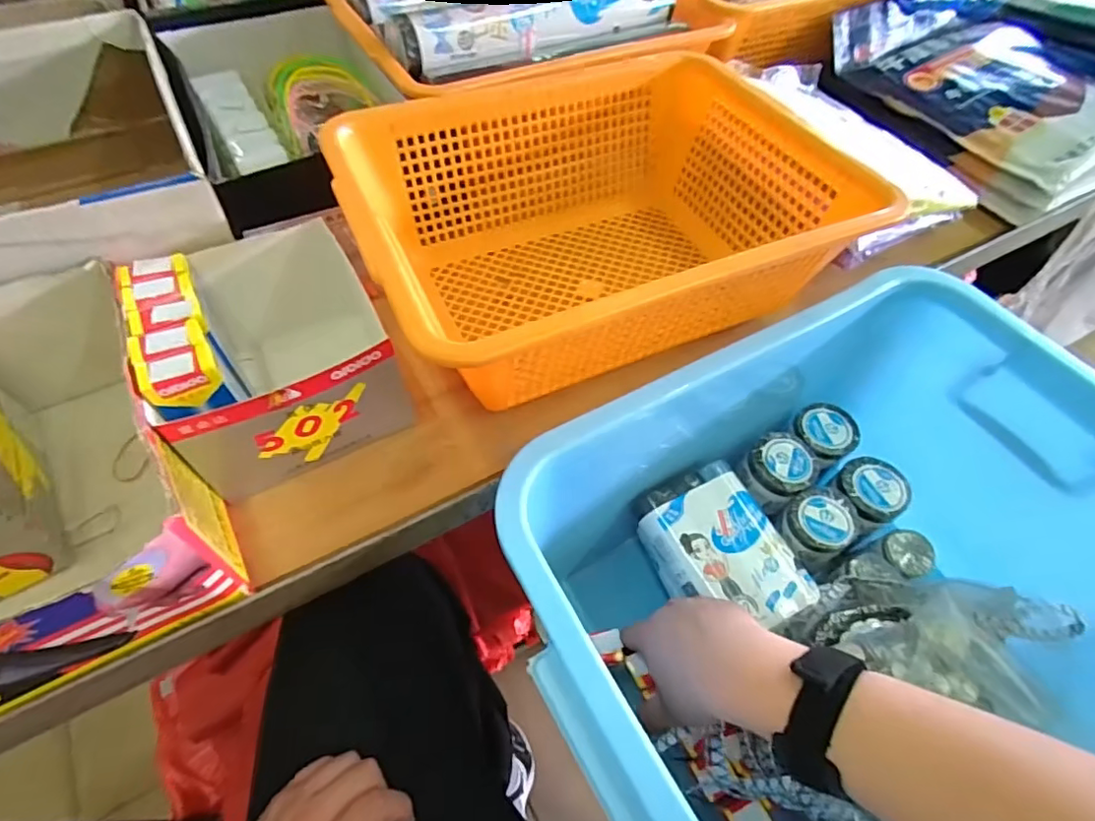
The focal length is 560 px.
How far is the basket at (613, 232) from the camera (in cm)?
46.1
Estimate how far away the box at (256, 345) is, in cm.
39.7
